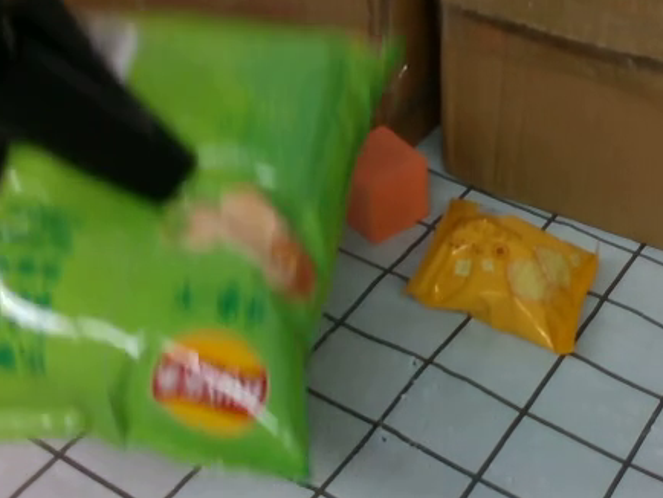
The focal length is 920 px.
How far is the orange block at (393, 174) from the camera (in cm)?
42.9
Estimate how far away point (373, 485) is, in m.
0.359
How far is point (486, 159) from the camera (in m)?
0.459
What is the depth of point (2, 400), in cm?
26.4
